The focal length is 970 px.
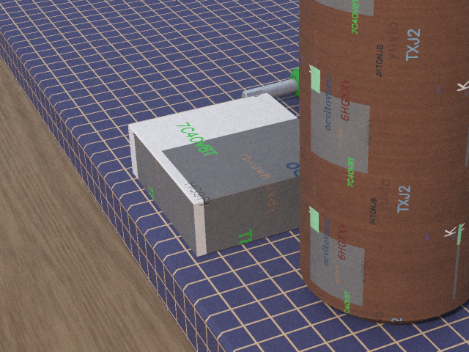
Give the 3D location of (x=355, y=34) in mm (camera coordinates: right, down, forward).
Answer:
(39, -45, 309)

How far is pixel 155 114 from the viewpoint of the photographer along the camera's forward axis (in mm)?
532

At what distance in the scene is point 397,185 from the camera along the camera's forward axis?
33.0cm

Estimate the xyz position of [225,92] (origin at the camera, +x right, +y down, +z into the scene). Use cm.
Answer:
(-0.5, -4.8, 55.5)

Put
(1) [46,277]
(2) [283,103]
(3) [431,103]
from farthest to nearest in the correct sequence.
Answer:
(1) [46,277]
(2) [283,103]
(3) [431,103]

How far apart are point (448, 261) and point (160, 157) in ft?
0.47

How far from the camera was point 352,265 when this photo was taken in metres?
0.35

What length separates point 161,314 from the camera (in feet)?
5.03

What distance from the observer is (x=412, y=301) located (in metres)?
0.35

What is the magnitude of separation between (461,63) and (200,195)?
0.437 feet

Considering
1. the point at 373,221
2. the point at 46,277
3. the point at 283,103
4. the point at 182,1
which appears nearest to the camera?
the point at 373,221

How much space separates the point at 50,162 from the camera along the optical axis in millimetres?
1988

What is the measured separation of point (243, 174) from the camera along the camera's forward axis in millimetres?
415

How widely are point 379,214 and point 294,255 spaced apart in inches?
3.11

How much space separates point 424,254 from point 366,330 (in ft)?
0.13

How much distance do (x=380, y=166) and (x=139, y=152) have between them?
15.8cm

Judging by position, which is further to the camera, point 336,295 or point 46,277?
point 46,277

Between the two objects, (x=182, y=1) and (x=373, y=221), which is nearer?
(x=373, y=221)

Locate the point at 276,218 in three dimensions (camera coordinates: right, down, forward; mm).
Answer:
(18, 18, 418)

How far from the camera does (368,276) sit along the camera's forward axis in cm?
35.1

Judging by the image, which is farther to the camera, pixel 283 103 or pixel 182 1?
pixel 182 1

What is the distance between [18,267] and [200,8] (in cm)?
108.1

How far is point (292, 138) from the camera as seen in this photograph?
0.44 m
